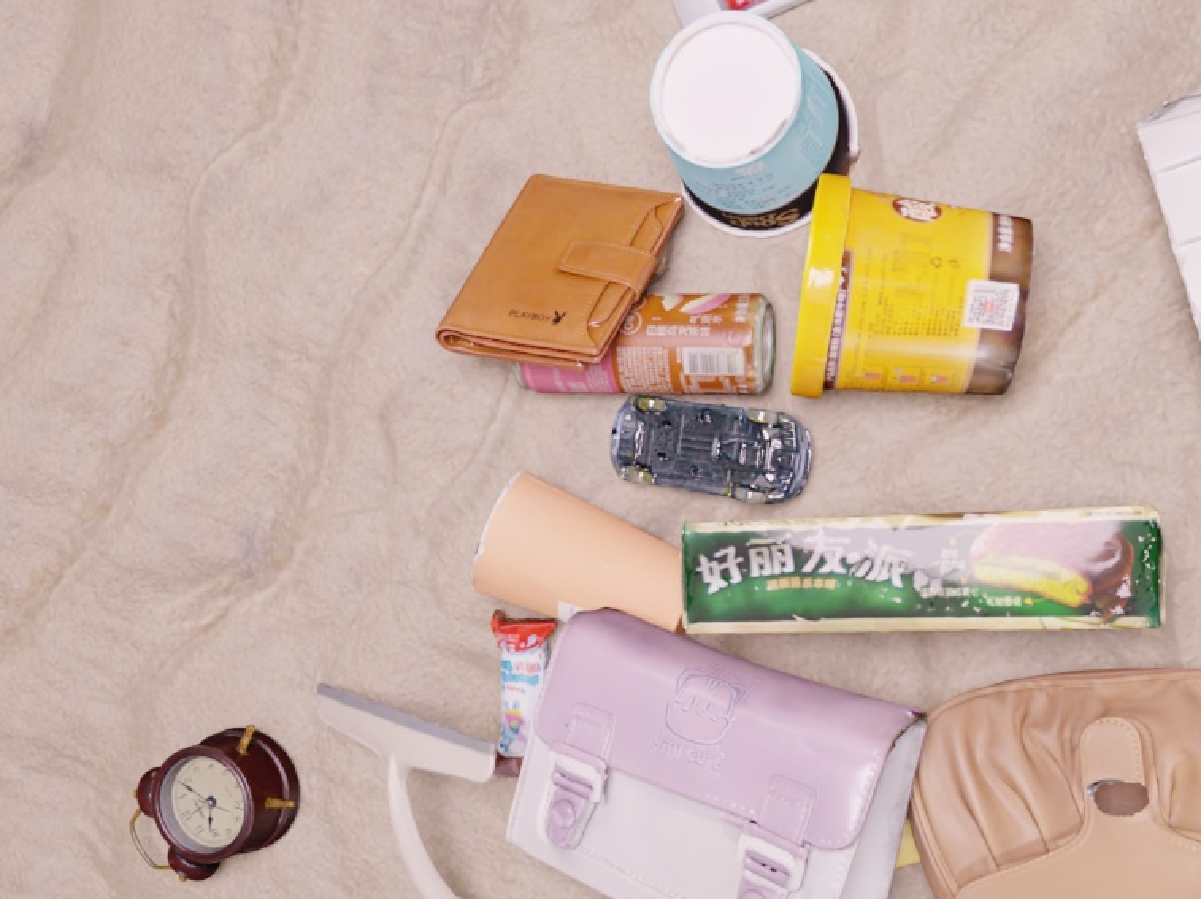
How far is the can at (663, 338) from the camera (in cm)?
84.3
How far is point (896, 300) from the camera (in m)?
0.719
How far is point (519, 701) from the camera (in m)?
0.878
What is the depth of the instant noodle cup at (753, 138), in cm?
78.8
